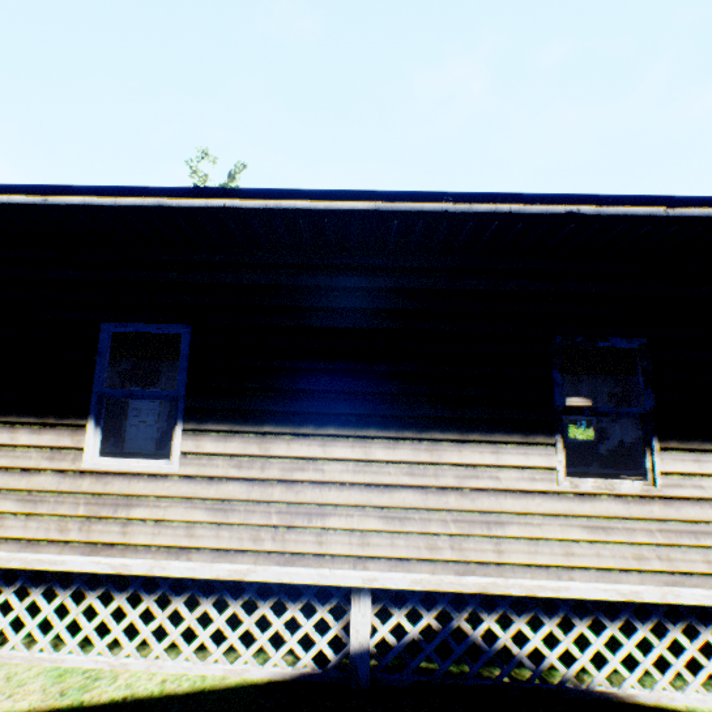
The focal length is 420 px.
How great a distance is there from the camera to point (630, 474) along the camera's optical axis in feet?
45.8

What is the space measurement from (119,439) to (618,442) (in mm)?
16917

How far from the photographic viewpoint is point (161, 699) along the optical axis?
3.84 meters

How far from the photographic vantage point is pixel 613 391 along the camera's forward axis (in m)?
14.6

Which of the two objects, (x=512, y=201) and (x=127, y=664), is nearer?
(x=512, y=201)

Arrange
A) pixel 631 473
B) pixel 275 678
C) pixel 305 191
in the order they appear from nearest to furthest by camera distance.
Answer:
1. pixel 305 191
2. pixel 275 678
3. pixel 631 473

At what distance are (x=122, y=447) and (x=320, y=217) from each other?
13.8 meters

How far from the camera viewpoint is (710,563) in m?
4.34

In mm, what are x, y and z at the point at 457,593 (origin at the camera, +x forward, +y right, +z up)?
(4381, 1031, -2420)

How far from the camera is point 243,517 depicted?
14.3 ft

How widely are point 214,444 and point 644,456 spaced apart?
4.53 meters

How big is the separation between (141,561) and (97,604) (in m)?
0.71

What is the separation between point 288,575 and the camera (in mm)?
4192

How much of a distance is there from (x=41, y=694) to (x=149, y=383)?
464 inches

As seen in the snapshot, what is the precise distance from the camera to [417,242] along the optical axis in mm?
4499

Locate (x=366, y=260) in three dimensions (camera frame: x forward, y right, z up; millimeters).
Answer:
(4736, 111, 1093)

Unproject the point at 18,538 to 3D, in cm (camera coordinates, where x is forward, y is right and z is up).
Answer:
(433, -356, -192)

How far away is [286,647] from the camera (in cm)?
429

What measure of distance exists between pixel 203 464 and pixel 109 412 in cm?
1221

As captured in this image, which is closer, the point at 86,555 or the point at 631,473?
the point at 86,555

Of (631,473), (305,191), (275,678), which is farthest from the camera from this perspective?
(631,473)

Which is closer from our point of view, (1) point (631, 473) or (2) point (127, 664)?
(2) point (127, 664)

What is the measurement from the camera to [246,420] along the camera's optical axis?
14.8ft
